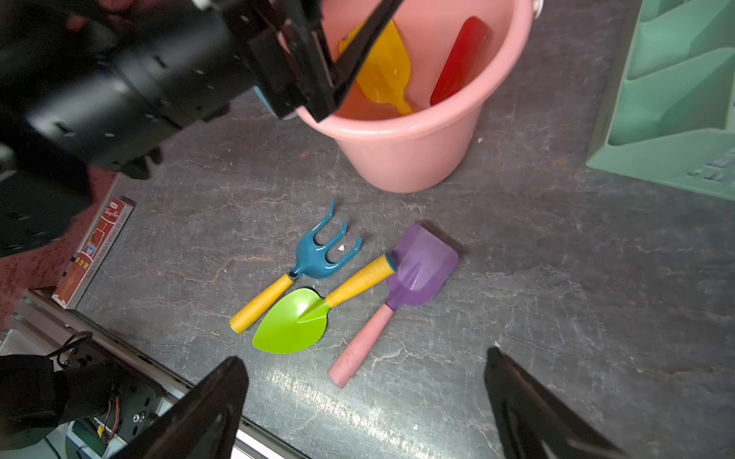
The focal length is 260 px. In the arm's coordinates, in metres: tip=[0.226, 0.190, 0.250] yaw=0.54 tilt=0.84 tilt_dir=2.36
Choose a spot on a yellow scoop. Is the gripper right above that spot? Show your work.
Yellow scoop: pixel (384, 75)
Spot straight below the gripper: (416, 338)
Error right in the image ≈ -0.014 m
Error up in the image ≈ 0.294 m
Image right, in the arm's axes = (cos(yaw), sin(yaw)) = (cos(0.54), sin(0.54)) = (0.858, 0.514)
Image up, in the arm's axes = (-sin(yaw), cos(yaw)) = (-0.514, 0.858)
Move = error right × image right + error up × image up = -0.014 × (0.858, 0.514) + 0.294 × (-0.514, 0.858) = (-0.163, 0.245) m
New position = tip + move = (0.226, 0.190) + (-0.163, 0.245) = (0.063, 0.435) m
Length of the move = √((-0.163)² + 0.245²) = 0.294 m
Lined up (within 0.02 m)? 0.294 ≥ 0.02, so no
